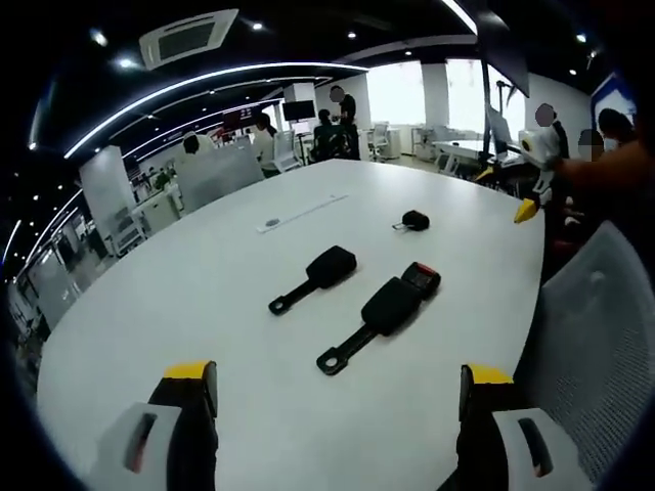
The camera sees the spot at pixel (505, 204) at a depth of 516 millimeters.
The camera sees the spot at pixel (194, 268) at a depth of 442 millimeters.
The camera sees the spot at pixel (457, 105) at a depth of 2922 millimeters.
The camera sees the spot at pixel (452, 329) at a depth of 242 millimeters.
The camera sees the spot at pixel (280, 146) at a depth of 2248 millimeters.
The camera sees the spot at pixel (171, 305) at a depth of 345 millimeters.
